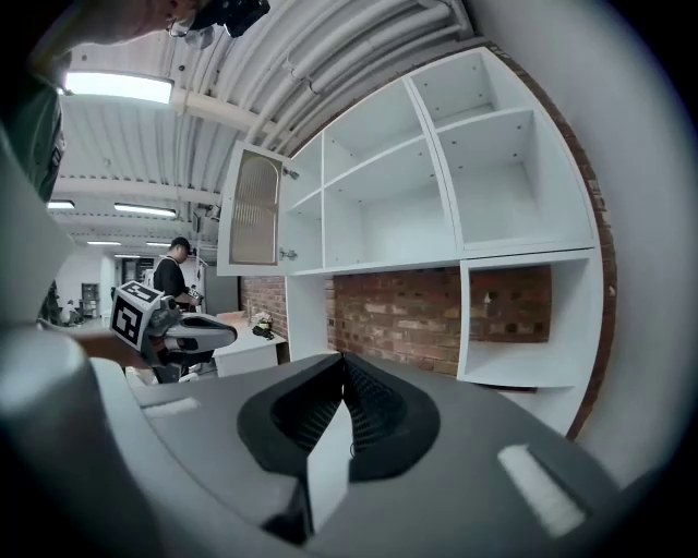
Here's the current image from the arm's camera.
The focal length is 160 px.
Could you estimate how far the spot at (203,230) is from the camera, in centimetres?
317.8cm.

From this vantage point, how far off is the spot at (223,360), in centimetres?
95.6cm.

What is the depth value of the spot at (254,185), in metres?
0.667m.

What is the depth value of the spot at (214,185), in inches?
87.6in.

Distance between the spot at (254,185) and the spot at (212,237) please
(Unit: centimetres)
405.2cm.

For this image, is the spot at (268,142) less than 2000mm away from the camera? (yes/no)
Yes.

